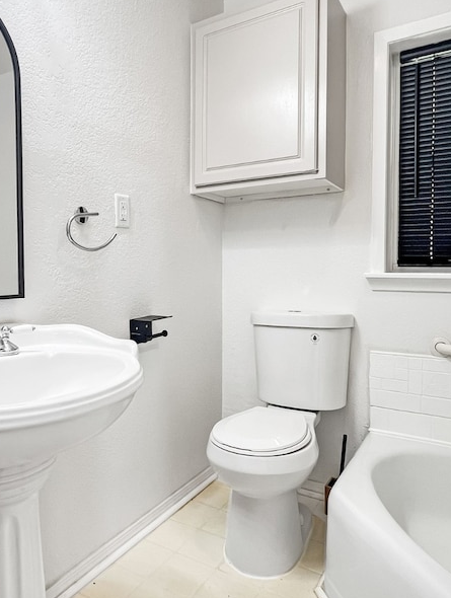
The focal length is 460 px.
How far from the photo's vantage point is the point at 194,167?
1994mm

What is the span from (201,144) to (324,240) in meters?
0.67

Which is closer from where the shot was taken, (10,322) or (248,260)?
(10,322)

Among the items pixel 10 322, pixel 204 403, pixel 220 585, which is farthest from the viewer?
pixel 204 403

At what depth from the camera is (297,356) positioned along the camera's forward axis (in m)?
1.89

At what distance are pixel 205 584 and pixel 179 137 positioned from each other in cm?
170

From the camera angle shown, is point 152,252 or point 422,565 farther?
point 152,252

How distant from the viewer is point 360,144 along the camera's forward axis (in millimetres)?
1954

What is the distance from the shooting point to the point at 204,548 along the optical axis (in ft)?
5.46

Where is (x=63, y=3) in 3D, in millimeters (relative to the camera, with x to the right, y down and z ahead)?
(-489, -882, 1405)

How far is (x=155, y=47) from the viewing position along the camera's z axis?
5.92 feet

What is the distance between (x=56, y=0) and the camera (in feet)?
4.53

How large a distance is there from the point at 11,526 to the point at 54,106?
1.15 metres

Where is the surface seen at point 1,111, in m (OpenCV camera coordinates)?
(-0.60, -0.50, 1.22)

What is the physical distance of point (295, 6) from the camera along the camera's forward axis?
177 centimetres

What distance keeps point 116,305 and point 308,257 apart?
91cm

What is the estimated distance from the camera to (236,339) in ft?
7.43

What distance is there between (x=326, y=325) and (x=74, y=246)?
3.35 feet

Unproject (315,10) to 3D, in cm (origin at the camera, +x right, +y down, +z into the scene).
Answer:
(32, -103, 174)

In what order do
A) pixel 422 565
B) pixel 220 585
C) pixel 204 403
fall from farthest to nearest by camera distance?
pixel 204 403 → pixel 220 585 → pixel 422 565

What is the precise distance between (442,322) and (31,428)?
157cm

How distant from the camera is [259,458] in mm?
1433

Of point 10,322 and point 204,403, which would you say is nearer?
point 10,322
